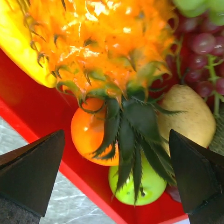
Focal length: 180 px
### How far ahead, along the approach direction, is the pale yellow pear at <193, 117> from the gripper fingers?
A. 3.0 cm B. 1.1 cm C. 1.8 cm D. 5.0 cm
A.

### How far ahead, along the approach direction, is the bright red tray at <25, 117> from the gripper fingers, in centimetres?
1.5 cm

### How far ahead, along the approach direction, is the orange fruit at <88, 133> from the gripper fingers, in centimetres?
1.7 cm

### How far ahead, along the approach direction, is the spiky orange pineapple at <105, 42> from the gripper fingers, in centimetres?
1.7 cm

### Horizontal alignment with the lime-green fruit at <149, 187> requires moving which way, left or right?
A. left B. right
B.

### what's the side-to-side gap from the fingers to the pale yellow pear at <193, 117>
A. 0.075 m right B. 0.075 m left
A.

